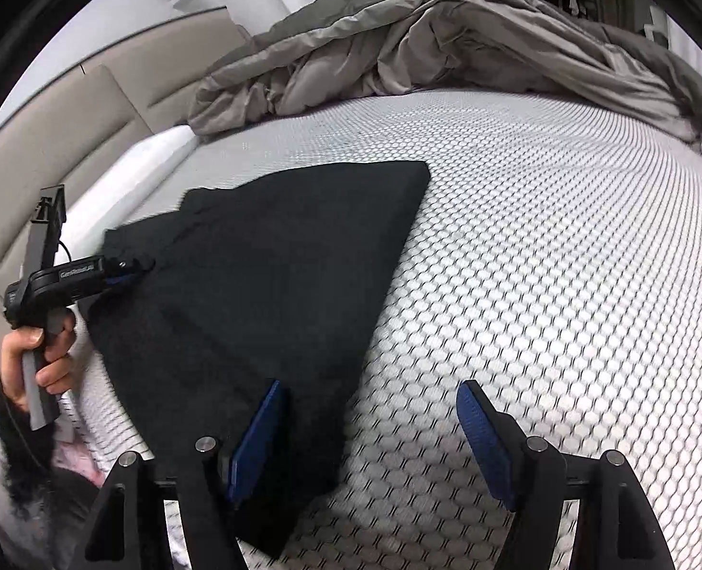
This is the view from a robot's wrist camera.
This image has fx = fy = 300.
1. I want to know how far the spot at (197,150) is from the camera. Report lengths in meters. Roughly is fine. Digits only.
0.75
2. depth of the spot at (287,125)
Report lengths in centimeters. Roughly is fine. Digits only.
59
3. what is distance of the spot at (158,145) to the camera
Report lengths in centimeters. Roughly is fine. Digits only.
70
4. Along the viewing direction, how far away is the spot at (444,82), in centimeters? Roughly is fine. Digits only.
55
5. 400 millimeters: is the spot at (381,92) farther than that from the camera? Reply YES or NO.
YES
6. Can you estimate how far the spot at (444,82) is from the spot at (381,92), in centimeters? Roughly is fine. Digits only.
16
